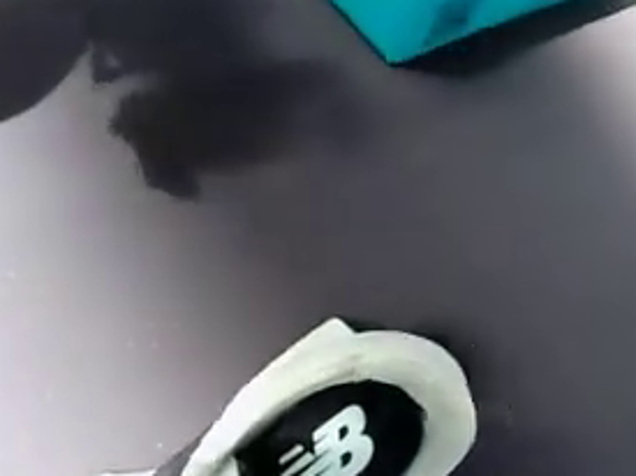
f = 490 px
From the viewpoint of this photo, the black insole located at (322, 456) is 196 millimetres away.
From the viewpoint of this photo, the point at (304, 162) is 284 millimetres away.
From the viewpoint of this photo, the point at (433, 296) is 271 millimetres away.
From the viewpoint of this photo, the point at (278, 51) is 306 millimetres away.
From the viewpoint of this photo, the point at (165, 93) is 289 millimetres away.
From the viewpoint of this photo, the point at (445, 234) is 282 millimetres away.
